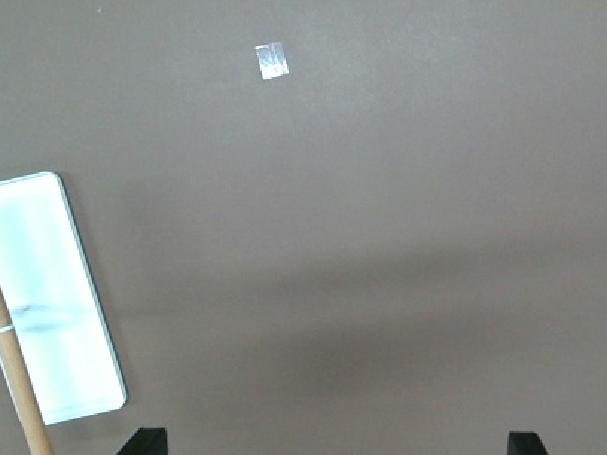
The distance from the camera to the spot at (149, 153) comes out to 22.2 inches.
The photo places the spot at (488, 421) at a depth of 22.5 inches.
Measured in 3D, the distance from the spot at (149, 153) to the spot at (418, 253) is 10.7 inches.
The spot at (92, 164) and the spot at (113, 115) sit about 2.0 inches from each other.
